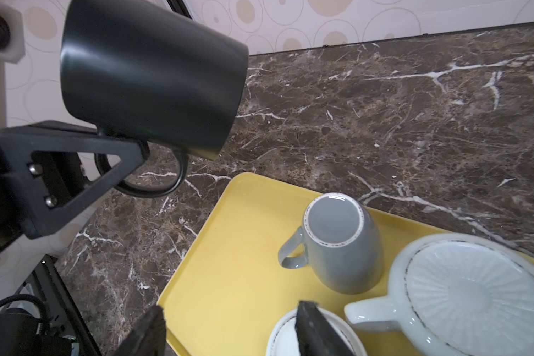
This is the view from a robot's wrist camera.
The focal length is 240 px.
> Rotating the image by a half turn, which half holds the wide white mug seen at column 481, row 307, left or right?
Left
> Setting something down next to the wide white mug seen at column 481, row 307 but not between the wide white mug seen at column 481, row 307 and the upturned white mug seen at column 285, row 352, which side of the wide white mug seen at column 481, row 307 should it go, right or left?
Right
